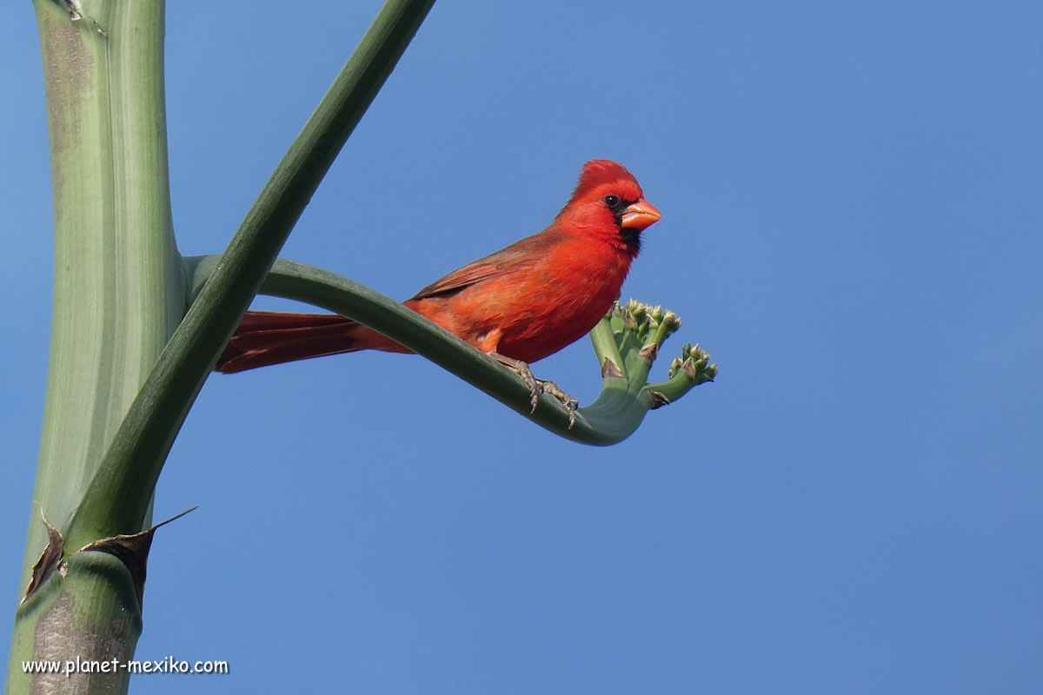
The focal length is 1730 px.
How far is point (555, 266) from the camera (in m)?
0.760
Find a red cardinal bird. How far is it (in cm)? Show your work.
Location: (494, 287)
Endpoints: (218, 369), (659, 215)
Size in the image = √((659 − 218)² + (369 − 215)²) = 467 px
True size ≈ 20.5 cm
Distance from the camera = focal length × true size ÷ size in the image = 1730 × 20.5 ÷ 467 = 75.9 cm
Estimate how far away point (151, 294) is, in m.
0.425
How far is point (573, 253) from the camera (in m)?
0.770
